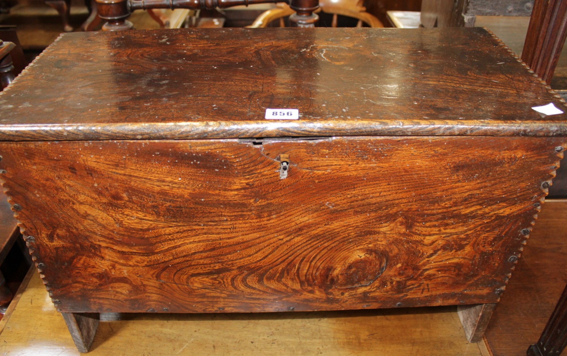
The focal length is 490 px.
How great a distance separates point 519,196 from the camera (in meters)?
1.02

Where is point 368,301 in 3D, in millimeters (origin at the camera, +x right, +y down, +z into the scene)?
(202, 295, 1178)

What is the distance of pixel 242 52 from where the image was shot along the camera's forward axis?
4.05ft

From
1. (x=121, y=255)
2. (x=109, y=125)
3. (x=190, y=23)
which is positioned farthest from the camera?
(x=190, y=23)

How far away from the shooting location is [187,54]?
121 cm

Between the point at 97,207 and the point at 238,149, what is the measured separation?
32cm

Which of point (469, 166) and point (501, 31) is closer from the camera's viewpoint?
point (469, 166)

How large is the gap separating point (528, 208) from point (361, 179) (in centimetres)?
36

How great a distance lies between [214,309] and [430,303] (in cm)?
52

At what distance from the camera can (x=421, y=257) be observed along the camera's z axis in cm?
111

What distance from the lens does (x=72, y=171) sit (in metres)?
0.96

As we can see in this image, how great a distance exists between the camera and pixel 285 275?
44.3 inches

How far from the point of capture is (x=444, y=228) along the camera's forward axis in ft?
3.49

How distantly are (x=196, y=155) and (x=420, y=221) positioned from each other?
0.49 m

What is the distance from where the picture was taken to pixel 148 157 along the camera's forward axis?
948 millimetres

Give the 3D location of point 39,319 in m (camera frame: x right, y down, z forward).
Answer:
(-0.67, 0.39, 1.35)

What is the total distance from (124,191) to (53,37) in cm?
202

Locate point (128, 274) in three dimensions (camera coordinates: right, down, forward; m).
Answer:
(-0.35, 0.22, 1.11)

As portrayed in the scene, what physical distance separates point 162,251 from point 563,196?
146 centimetres

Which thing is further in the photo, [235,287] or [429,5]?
[429,5]

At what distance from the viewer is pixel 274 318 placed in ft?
4.52

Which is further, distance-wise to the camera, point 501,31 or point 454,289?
point 501,31

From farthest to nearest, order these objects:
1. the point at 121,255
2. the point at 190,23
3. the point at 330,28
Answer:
the point at 190,23, the point at 330,28, the point at 121,255
